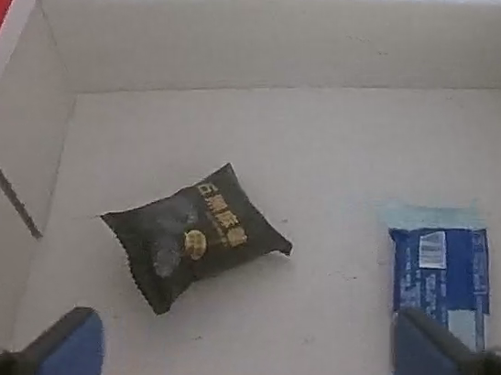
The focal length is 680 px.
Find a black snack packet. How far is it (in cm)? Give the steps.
Pixel: (207, 229)
Opposite edges: (129, 265), (254, 207)
Size in the image = sqrt((254 - 129)^2 + (265 - 207)^2) = 138 px
Actual size: about 6.2 cm
Distance = focal length * actual size / size in the image = 680 * 6.2 / 138 = 30.6 cm
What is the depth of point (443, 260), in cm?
29.2
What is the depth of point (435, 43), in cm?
34.1
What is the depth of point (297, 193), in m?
0.337
